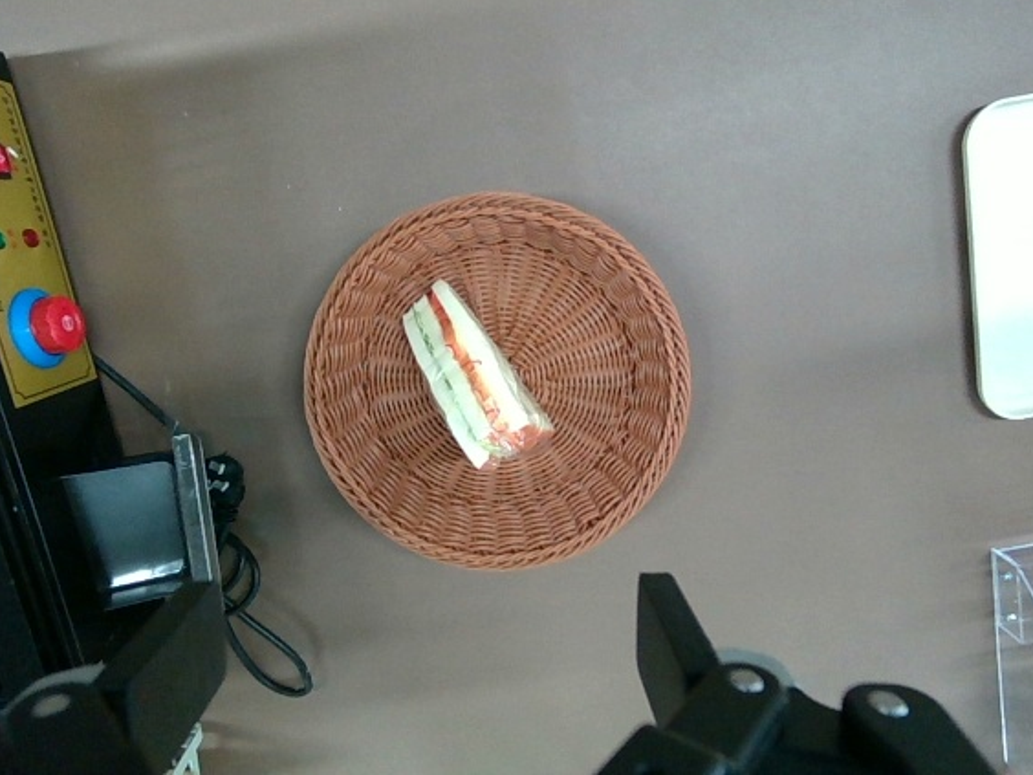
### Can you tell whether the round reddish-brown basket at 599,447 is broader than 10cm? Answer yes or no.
Yes

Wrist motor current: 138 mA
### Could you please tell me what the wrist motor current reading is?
The wrist motor current reading is 138 mA.

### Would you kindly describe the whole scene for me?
A wrapped sandwich lies in a round, reddish-brown woven basket on a plain grey surface. To the left is a black machine with a yellow control panel, a red button and a black cable, while a white object with rounded corners and a clear plastic item are partly visible on the right. Black gripper parts show along the bottom edge.

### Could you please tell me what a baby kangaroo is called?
A baby kangaroo is called a joey.

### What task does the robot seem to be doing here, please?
It seems to be a food-handling task, perhaps picking up an item or having just put it down, though a single photo can't confirm which.

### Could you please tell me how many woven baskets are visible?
There is one woven basket visible.

